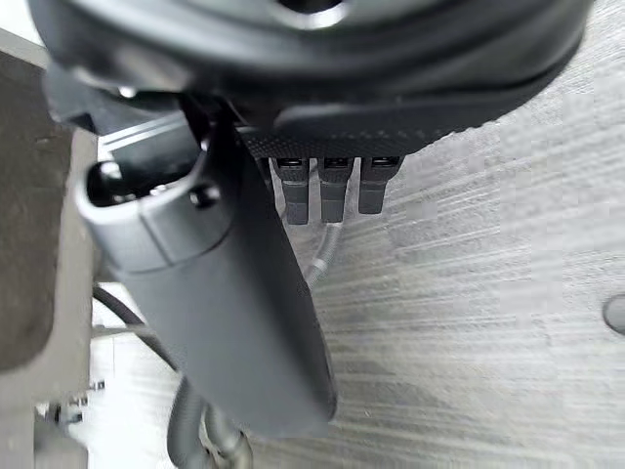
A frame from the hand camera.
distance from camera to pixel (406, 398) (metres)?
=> 0.613 metres.
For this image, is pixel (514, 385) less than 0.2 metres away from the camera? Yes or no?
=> No.
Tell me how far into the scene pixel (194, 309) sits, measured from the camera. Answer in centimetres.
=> 5.4 centimetres.
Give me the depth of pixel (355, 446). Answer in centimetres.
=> 67.1 centimetres.
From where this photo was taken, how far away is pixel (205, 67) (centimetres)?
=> 4.4 centimetres.
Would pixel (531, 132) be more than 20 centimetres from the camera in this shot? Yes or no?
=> Yes.
